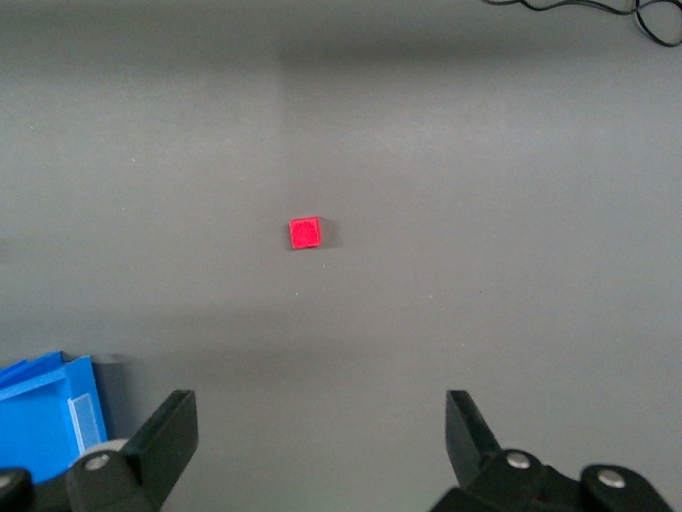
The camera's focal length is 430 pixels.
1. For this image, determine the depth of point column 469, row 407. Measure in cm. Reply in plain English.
13.2 cm from the camera.
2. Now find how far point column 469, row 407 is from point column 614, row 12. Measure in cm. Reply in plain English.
Approximately 61.5 cm.
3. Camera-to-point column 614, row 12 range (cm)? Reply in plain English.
Roughly 53.2 cm.
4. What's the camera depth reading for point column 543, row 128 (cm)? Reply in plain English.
Approximately 55.9 cm.
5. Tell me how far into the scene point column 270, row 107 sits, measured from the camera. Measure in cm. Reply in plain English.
57.0 cm.
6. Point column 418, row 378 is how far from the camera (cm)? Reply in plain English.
I'd say 62.6 cm.
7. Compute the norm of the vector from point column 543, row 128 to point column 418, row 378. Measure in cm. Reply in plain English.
They're about 38.7 cm apart.
